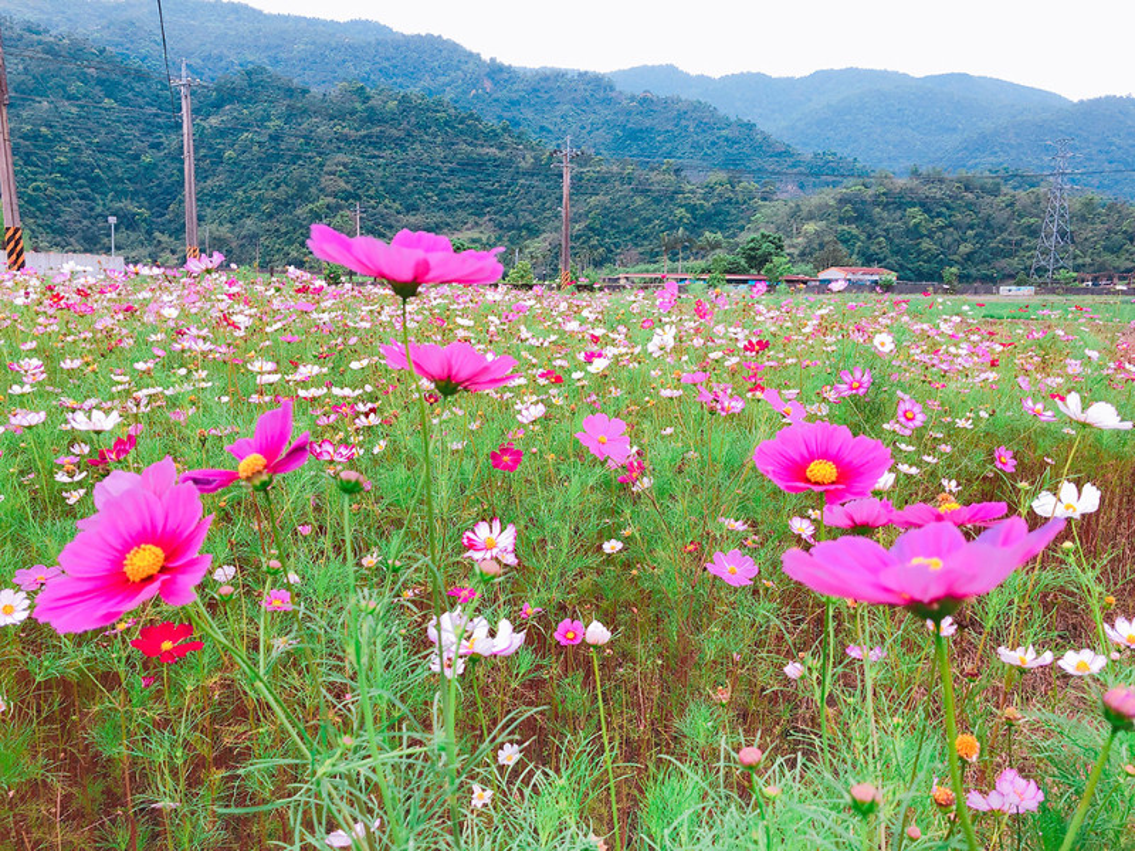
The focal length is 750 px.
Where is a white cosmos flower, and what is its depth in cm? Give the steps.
Location: (1067, 501)
Endpoints: (1033, 507), (1098, 497)
Span in the image = √((1098 − 1033)² + (507 − 497)²) = 66 px
Physical span ≈ 5.5 cm
Distance = focal length × physical span ÷ span in the image = 750 × 5.5 ÷ 66 = 62.5 cm
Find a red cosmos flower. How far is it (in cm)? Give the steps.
Location: (166, 641)
Endpoints: (131, 641), (203, 644)
Span in the image = √((203 − 131)² + (644 − 641)²) = 72 px
Physical span ≈ 5.6 cm
Distance = focal length × physical span ÷ span in the image = 750 × 5.6 ÷ 72 = 58.3 cm
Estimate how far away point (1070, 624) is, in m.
0.91
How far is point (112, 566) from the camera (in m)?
0.36
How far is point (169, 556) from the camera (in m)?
0.37
